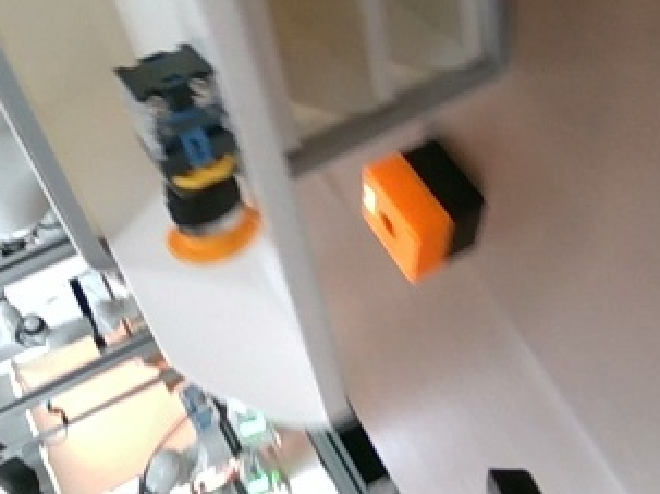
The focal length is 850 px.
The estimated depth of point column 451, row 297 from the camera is 801 millimeters.
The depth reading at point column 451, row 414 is 959 millimeters.
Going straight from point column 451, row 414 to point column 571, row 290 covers 402 millimeters.
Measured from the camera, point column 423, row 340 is 936 millimeters away.
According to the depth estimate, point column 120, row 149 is 469 millimeters from the camera.
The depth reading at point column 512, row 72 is 528 millimeters.
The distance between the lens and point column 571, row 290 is 590 millimeters.
